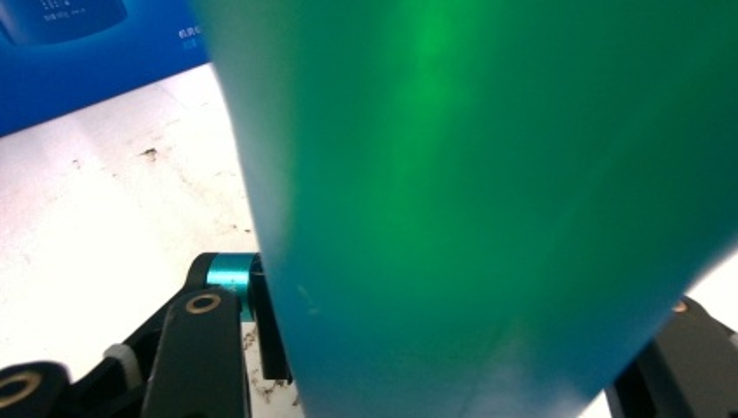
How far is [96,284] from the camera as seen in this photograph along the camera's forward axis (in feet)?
0.573

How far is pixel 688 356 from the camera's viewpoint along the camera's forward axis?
0.063 metres

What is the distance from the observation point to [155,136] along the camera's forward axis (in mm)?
250

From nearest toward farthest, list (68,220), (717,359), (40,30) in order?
(717,359), (68,220), (40,30)

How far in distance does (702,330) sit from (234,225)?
0.187 m

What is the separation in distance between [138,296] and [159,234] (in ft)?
0.120

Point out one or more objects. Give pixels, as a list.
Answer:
- bottle (488,209)

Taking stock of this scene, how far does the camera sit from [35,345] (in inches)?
6.11

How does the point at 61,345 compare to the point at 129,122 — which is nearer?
the point at 61,345

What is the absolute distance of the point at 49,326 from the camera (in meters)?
0.161

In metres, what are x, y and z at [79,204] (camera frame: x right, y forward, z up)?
(-0.160, 0.208, 0.002)

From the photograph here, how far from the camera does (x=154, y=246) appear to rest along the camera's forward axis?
190mm

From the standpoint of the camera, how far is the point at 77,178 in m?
0.221

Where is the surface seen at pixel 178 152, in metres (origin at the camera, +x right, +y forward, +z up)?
(-0.121, 0.240, 0.036)

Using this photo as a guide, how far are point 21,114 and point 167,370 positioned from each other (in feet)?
0.930

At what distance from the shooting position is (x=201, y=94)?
0.937 ft

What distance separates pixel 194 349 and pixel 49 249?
0.179 meters

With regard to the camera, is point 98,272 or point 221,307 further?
point 98,272
